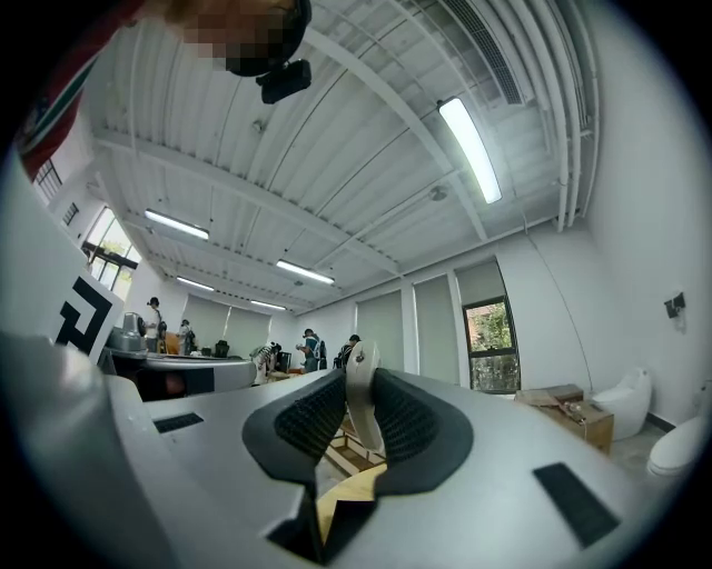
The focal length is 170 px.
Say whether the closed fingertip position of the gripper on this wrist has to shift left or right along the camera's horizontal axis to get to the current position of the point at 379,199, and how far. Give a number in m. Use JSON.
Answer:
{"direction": "right", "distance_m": 0.258}

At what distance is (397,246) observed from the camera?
3122 mm

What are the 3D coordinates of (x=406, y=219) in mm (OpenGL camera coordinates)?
(698, 1049, -2463)

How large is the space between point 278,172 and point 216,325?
5.928 metres

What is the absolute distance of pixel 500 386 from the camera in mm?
2075

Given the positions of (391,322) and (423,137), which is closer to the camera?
(423,137)

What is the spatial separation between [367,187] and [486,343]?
309.7cm

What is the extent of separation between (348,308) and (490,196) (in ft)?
13.935

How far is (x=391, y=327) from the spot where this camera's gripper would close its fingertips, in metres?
3.881

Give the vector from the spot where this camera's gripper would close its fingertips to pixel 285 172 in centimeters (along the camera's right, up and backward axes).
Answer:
(-93.4, 146.8, -164.0)

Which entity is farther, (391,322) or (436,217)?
(391,322)

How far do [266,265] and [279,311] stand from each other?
278.5 centimetres

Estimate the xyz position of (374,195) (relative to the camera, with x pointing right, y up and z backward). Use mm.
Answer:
(171, 1232, -2087)

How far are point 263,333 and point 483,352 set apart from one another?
21.892ft

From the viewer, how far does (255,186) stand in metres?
1.841

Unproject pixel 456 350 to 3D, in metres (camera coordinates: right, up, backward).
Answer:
(1.720, -1.152, -2.714)

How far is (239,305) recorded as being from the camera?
5392 mm

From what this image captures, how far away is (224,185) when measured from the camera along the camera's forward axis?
158.0 cm

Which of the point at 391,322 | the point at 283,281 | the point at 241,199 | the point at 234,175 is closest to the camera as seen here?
the point at 234,175

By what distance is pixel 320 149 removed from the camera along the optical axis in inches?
59.39

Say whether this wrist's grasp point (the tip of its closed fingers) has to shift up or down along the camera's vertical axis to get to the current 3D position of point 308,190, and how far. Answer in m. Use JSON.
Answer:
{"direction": "up", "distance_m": 1.343}

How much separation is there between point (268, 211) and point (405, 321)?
3.309m

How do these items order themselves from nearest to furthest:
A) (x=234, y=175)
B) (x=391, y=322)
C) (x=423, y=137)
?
(x=423, y=137) < (x=234, y=175) < (x=391, y=322)

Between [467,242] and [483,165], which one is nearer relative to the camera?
[483,165]

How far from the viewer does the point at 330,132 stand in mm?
1341

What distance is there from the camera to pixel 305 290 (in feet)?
17.417

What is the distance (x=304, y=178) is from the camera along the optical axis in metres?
1.841
